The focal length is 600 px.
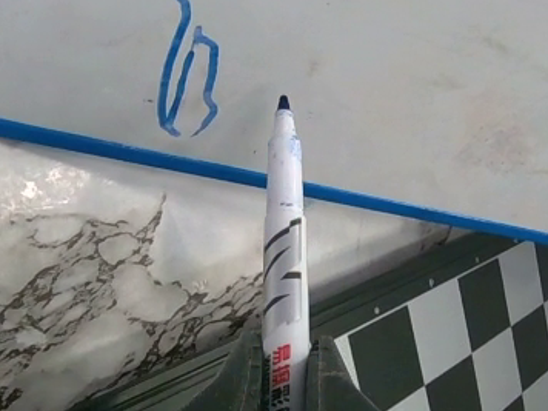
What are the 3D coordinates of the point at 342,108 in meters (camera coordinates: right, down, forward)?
(0.020, -0.027, 0.173)

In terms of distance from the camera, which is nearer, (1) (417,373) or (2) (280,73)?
(2) (280,73)

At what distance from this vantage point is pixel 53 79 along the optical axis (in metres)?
0.156

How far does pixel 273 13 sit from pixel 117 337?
103 millimetres

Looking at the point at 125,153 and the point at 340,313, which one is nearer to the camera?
the point at 125,153

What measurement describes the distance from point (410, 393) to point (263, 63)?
14.3 centimetres

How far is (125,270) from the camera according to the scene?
18.7 centimetres

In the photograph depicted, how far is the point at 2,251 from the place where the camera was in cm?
16.6

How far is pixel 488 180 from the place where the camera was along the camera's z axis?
20.5 cm

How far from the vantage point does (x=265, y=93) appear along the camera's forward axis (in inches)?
6.57

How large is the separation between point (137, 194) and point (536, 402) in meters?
0.228

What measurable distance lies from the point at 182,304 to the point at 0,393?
0.059 meters

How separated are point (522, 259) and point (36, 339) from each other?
22.9 centimetres

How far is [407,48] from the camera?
16.4cm

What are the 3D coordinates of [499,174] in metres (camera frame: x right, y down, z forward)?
(0.077, -0.011, 0.203)

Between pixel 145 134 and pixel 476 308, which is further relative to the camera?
pixel 476 308

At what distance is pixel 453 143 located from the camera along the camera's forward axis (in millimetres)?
190

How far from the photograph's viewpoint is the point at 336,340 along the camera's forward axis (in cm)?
20.9

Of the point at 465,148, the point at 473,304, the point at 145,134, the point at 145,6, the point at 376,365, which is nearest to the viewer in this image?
the point at 145,6

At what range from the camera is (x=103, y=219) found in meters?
0.184

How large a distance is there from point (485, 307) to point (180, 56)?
0.185 meters

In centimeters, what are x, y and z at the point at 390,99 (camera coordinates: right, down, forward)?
(3.3, -3.0, 17.4)

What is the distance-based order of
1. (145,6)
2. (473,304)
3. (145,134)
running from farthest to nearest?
1. (473,304)
2. (145,134)
3. (145,6)
